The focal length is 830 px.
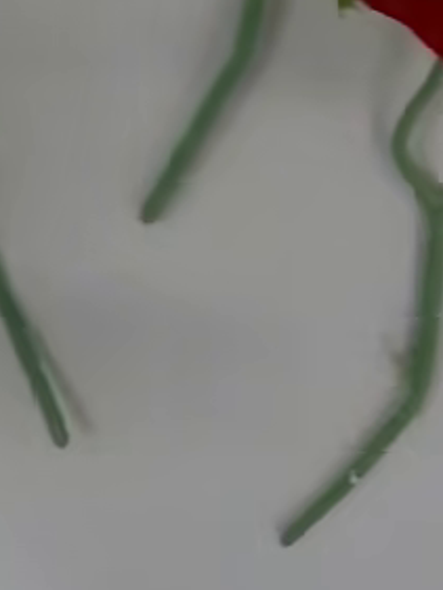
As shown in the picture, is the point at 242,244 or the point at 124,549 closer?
the point at 242,244

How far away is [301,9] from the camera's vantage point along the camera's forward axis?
19.4 cm

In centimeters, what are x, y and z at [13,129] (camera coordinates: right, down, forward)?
(-6.0, -4.8, 23.6)

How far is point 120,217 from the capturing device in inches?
9.78

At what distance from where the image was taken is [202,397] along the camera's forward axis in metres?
0.291

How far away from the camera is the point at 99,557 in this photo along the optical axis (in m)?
0.367

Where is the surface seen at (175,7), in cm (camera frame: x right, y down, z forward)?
(-1.2, -7.2, 20.1)

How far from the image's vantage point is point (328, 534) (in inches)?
12.71

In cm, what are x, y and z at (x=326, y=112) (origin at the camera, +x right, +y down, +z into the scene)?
(2.7, -4.8, 21.1)

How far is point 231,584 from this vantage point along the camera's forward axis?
0.358m

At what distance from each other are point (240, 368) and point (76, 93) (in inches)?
4.18

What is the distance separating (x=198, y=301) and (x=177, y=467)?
3.23 inches

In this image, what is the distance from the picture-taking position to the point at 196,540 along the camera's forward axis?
34.4cm

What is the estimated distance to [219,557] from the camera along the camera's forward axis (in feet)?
1.142

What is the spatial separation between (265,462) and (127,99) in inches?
5.75

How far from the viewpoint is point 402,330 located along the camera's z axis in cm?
25.2

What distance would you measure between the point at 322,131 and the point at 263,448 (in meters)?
0.129

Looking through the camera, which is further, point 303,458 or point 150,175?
point 303,458

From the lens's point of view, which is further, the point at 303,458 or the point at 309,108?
the point at 303,458

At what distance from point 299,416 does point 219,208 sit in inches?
3.36

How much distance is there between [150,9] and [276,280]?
89 millimetres
